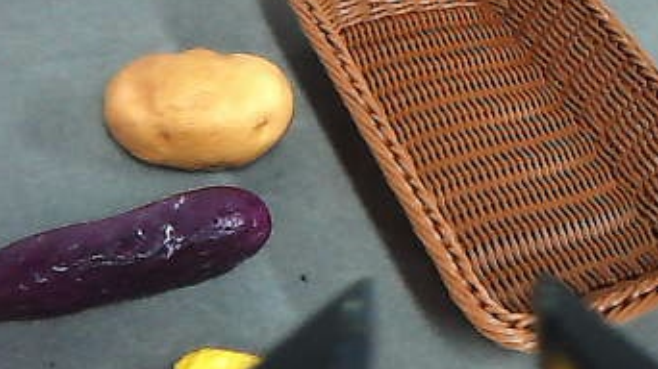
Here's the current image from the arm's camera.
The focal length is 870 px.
Rotating the image by a full turn, which half holds the eggplant, left or right? Left.
When the basket @ [537, 147] is dragged toward the photo's centre, which side of it leads, right or left? Left.
Shifting the gripper to the camera's right: is that moving closer to the eggplant? No.
